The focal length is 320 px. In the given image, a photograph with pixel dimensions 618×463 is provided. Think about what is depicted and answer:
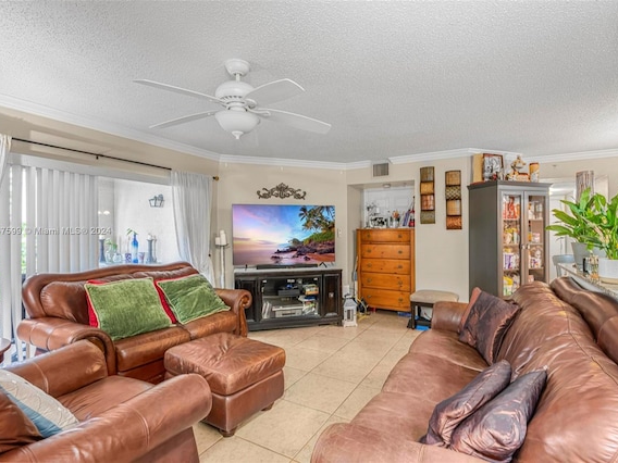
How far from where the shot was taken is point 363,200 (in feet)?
18.1

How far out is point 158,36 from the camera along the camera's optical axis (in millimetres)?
1777

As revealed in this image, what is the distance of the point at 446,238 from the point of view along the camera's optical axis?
435 centimetres

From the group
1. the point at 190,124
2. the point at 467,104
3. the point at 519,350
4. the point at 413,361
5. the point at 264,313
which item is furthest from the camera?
the point at 264,313

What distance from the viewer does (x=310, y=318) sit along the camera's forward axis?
427 cm

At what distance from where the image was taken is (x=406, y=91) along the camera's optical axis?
2.43 meters

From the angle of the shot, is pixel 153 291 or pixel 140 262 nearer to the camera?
pixel 153 291

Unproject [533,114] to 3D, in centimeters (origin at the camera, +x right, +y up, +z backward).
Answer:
(209, 109, -288)

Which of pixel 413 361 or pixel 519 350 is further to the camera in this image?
pixel 413 361

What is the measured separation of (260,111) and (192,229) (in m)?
2.36

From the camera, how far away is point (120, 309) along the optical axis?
256 cm

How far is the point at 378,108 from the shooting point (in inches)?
109

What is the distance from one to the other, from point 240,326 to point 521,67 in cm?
318

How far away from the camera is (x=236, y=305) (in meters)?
3.26

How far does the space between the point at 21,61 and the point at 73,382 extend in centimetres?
198

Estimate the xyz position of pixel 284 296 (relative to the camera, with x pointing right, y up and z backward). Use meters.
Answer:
(-0.33, -0.88, -4.32)

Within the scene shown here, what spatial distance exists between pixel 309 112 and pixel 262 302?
2493 mm

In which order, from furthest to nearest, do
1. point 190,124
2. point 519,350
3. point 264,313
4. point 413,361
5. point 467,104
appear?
point 264,313 > point 190,124 > point 467,104 > point 413,361 > point 519,350

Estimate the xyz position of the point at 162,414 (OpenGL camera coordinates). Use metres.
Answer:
(-0.56, -0.71, -1.25)

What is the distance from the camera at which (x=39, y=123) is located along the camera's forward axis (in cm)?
282

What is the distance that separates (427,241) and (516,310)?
2.55 m

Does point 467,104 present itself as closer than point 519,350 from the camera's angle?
No

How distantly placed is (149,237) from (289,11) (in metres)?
3.77
